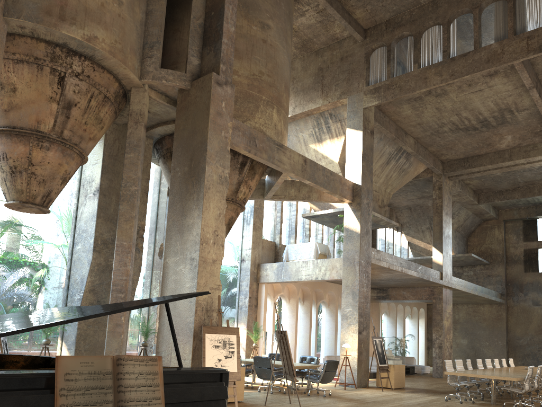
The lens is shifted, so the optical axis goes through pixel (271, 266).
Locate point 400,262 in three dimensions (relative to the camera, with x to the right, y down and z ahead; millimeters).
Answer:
(4759, -142, 17035)

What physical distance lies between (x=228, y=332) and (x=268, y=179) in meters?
7.09

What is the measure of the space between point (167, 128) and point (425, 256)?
1915 cm

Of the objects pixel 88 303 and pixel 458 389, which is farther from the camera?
pixel 458 389

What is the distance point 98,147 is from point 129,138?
2.32 m

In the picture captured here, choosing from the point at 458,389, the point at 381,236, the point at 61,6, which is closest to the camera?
the point at 61,6

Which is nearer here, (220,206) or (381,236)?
(220,206)

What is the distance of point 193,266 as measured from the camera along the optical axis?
8.66 metres

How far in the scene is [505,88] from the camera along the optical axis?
1448cm

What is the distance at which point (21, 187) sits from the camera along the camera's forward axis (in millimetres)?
8829

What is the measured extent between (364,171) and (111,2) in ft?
28.8

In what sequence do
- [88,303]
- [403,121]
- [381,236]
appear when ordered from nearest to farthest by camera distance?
1. [88,303]
2. [403,121]
3. [381,236]

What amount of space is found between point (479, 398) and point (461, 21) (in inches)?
551

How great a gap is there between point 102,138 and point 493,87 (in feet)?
38.3

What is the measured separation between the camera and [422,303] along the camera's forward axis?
28220mm

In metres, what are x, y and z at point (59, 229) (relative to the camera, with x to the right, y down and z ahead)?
(-20.74, -3.64, 45.52)

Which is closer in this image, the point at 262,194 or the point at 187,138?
the point at 187,138

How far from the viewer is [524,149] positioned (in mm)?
18485

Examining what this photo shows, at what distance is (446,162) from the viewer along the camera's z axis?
20.5 meters

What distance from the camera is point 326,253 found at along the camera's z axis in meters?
17.2

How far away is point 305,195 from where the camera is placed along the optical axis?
14.8 meters

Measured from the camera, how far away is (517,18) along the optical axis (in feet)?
41.2

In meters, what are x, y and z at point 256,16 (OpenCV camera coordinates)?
(-0.37, -6.38, 11.87)
